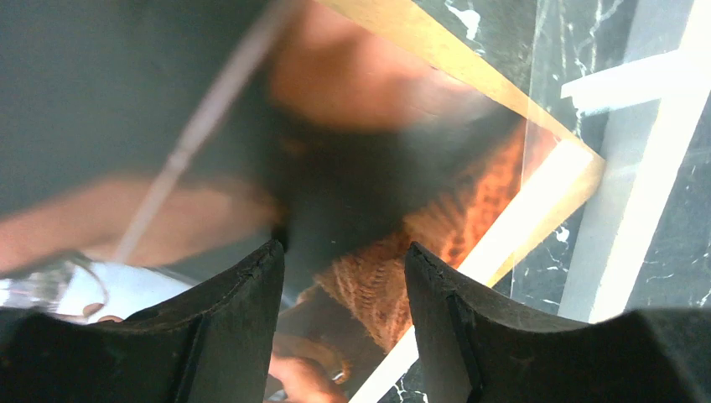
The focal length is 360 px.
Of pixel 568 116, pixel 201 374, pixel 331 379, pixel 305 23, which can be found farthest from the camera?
pixel 331 379

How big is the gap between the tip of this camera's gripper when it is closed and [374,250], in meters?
0.015

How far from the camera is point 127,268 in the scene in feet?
0.496

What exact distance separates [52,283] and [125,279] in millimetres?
30

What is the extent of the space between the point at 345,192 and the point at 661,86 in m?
0.109

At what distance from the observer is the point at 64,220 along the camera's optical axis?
0.450 feet

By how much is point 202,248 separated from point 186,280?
0.020 metres

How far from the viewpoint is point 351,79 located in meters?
0.119

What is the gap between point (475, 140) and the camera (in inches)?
5.25

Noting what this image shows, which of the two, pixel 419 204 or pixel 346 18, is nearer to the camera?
pixel 346 18

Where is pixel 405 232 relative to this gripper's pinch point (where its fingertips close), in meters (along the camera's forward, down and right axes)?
(0.003, -0.006, 0.026)

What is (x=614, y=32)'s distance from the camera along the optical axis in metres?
0.119

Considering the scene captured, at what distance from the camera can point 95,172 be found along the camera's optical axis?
5.06 inches

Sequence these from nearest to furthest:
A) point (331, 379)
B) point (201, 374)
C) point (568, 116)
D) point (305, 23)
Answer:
point (201, 374) < point (305, 23) < point (568, 116) < point (331, 379)

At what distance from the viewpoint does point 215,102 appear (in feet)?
0.392

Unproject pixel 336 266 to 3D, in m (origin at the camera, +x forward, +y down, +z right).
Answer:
(0.159, 0.027, -0.005)

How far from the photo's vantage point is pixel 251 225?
145mm

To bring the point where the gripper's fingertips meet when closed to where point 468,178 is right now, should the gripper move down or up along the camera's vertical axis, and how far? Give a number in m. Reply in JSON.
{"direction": "up", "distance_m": 0.028}

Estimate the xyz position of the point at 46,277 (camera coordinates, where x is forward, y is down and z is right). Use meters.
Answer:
(0.150, 0.030, -0.127)

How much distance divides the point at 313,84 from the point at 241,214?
58 mm

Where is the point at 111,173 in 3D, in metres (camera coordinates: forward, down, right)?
(0.129, -0.011, -0.085)

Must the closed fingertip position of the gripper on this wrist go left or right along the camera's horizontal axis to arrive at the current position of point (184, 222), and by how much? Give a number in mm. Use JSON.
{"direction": "left", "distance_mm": 62}

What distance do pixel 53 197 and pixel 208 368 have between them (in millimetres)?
109

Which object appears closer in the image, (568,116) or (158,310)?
(158,310)

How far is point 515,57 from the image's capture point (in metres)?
0.122

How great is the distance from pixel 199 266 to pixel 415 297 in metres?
0.091
